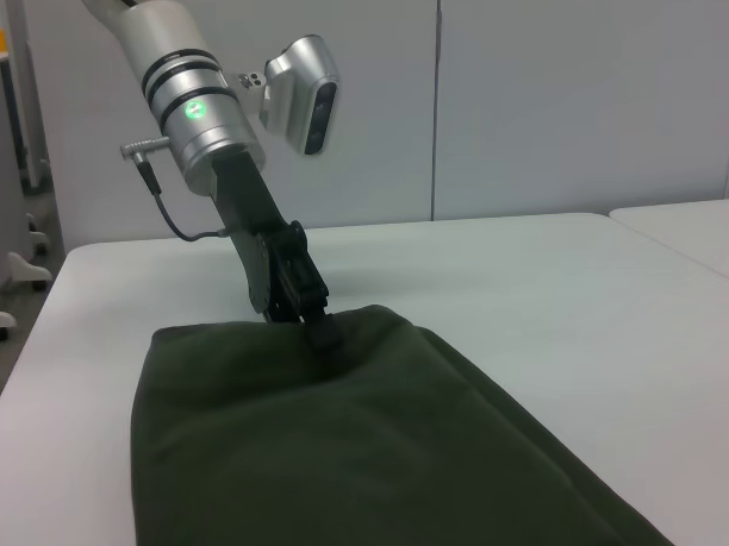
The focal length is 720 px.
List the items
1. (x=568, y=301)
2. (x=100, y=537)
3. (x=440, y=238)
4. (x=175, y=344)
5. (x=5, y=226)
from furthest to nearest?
(x=5, y=226) → (x=440, y=238) → (x=568, y=301) → (x=175, y=344) → (x=100, y=537)

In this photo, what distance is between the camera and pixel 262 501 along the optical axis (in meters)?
0.361

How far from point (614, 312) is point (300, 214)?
1.213 ft

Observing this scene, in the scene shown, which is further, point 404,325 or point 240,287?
point 240,287

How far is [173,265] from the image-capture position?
27.97 inches

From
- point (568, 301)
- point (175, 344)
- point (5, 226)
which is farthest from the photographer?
point (5, 226)

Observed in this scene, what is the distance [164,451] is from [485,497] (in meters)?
0.174

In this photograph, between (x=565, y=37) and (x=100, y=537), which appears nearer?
(x=100, y=537)

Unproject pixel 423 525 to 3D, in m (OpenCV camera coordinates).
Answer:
(0.028, 0.121, 0.346)

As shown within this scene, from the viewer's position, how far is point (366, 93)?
78.1cm

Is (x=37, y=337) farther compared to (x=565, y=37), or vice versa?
(x=565, y=37)

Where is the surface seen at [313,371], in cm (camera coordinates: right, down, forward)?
(-3.3, 6.5, 47.4)

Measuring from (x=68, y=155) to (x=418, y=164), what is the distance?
14.62 inches

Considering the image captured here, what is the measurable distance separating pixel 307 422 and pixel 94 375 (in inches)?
6.94

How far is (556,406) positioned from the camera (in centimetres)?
46.2

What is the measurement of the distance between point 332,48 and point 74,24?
0.250 m

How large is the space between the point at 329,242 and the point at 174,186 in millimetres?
175

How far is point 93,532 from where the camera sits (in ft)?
1.170

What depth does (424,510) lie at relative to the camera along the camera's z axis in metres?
0.355

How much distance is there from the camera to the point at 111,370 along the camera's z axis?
511 mm

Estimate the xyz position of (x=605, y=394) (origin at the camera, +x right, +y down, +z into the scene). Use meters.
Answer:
(0.159, 0.080, 0.476)

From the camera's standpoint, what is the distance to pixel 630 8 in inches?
31.80

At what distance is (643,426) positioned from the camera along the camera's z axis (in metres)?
0.440
